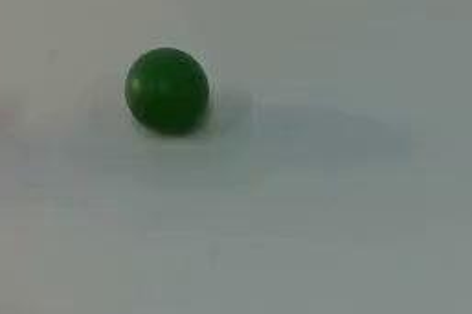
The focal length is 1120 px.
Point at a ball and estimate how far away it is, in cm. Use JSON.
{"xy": [168, 90], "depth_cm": 57.6}
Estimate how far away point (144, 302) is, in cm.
52.1
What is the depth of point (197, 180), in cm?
57.7
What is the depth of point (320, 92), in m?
0.622
